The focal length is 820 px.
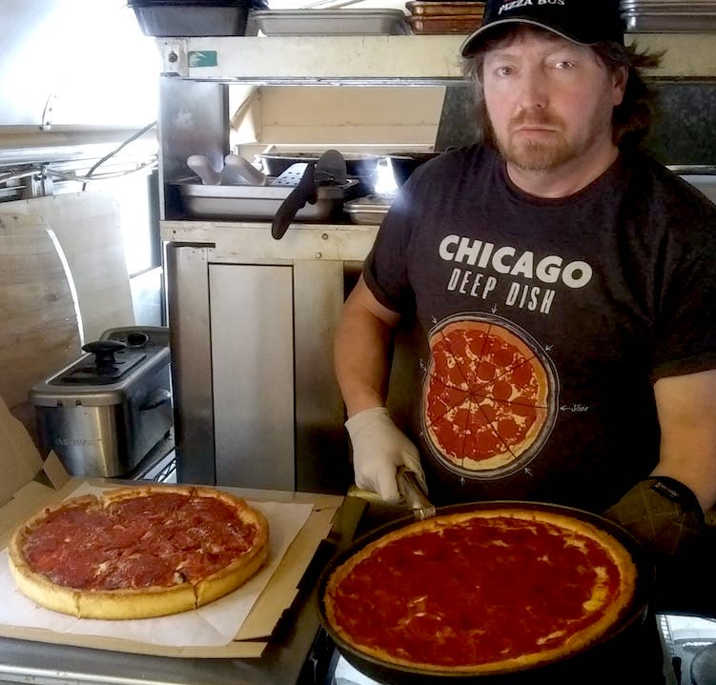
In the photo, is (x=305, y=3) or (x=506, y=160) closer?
(x=506, y=160)

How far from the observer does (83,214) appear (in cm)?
259

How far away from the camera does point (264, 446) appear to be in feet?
6.36

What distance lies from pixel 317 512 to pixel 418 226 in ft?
1.94

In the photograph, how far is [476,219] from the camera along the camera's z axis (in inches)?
61.1

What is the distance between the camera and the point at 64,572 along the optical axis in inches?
47.3

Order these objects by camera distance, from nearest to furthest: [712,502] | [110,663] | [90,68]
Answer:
[110,663] → [712,502] → [90,68]

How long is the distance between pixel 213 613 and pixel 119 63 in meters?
2.15

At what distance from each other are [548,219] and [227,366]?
830mm

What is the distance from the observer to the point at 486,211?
5.08 ft

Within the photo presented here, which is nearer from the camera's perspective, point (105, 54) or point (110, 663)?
point (110, 663)

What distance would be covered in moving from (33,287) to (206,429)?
0.68 meters

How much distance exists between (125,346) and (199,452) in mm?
318

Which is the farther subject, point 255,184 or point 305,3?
point 305,3

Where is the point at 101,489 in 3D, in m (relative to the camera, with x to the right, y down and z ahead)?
(-0.48, 0.28, 1.55)

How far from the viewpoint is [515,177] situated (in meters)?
1.55

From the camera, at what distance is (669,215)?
139 centimetres

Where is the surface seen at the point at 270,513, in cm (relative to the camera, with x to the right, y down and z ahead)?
(-15, 30, 144)

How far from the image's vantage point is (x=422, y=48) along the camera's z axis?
1.69 m

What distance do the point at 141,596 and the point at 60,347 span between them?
1.34 meters

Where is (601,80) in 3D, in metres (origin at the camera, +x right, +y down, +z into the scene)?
(0.44, -0.48, 1.48)

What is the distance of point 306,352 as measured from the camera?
188cm

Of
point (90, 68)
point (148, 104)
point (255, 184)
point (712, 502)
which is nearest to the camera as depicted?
point (712, 502)
